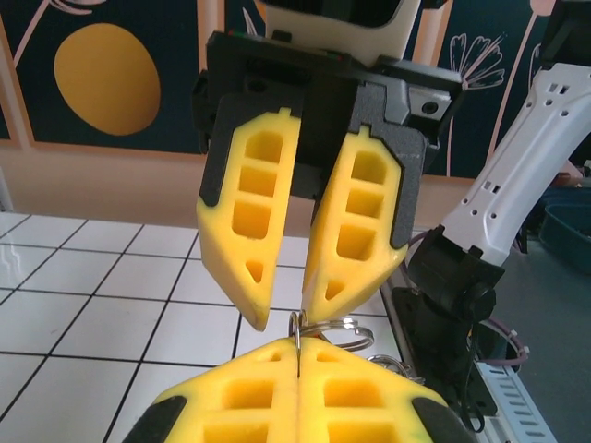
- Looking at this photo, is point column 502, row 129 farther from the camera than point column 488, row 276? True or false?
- true
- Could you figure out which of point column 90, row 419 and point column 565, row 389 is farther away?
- point column 565, row 389
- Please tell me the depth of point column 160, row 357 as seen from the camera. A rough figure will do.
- ~41 centimetres
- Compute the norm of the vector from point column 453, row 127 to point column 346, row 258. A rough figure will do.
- ~63 centimetres
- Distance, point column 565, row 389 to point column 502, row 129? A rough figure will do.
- ~44 centimetres
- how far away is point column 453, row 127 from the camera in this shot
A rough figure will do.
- ~65 centimetres
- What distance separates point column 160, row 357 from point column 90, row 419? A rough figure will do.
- ~9 centimetres
